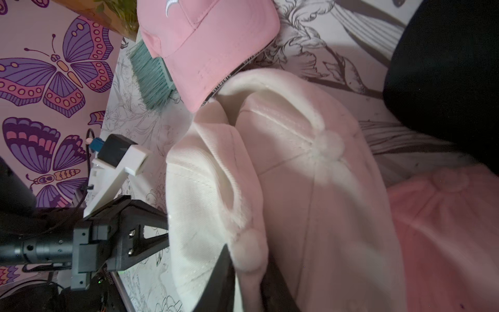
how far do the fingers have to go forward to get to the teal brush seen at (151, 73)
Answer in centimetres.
25.9 centimetres
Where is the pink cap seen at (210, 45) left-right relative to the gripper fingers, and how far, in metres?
left 0.038 metres
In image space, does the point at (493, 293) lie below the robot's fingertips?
yes
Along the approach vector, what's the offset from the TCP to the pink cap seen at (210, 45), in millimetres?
152 millimetres
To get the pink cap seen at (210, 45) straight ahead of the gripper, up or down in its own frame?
up
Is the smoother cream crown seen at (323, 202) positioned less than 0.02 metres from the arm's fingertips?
no
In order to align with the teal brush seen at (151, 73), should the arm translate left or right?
left
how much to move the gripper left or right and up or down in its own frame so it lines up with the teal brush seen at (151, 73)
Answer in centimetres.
left 16.3 centimetres, up 6.8 centimetres
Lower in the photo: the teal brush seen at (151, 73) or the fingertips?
the fingertips
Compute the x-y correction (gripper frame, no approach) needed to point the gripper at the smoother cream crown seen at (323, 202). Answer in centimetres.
right 4.0 centimetres, up 2.6 centimetres
